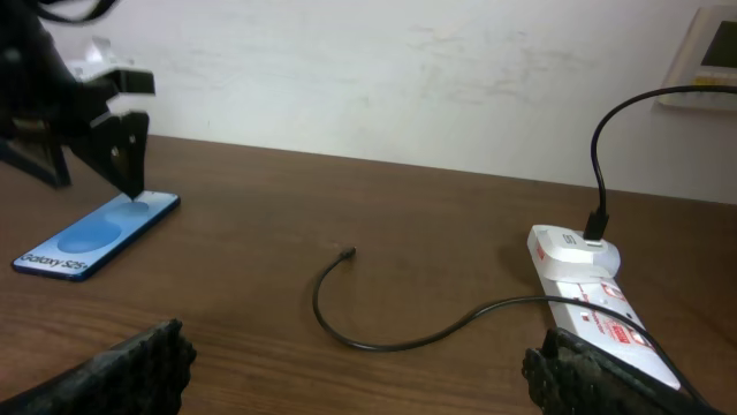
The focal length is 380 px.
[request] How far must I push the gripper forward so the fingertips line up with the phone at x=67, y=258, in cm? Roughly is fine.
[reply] The phone at x=67, y=258: 22 centimeters.
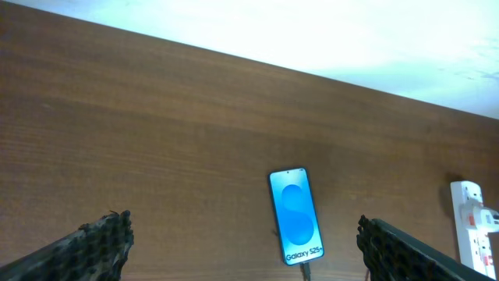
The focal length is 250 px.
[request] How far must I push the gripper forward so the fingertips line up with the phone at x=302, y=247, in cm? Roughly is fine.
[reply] The phone at x=302, y=247: 24 centimeters.
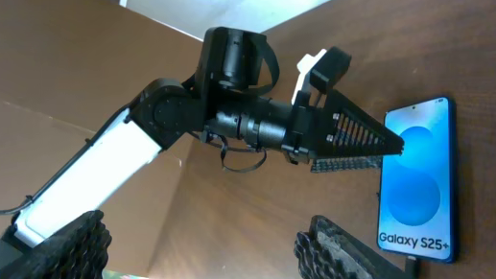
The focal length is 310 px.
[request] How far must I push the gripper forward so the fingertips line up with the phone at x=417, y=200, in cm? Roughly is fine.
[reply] The phone at x=417, y=200: 17 centimeters.
